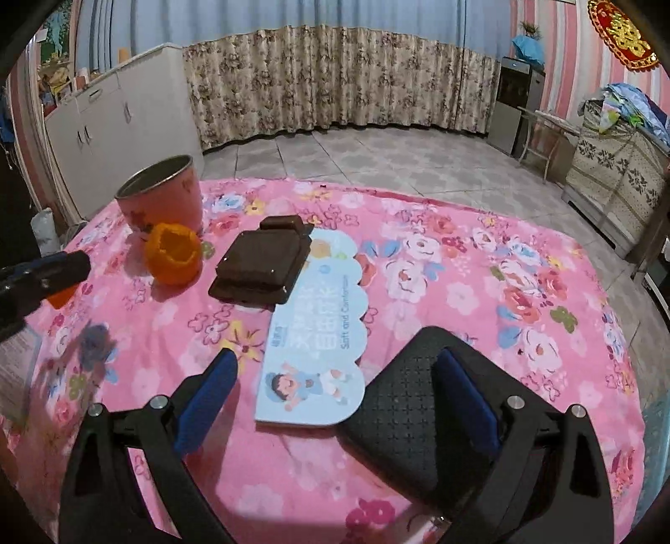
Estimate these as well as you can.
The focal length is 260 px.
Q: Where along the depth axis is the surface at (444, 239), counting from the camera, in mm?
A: Approx. 205 mm.
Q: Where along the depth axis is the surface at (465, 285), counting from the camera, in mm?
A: Approx. 169 mm.
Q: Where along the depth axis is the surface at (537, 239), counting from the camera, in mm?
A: Approx. 209 mm.
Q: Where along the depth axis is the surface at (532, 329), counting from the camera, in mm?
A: Approx. 140 mm.
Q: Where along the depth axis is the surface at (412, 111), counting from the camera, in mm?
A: Approx. 1972 mm.
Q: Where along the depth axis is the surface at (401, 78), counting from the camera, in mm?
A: Approx. 1717 mm.
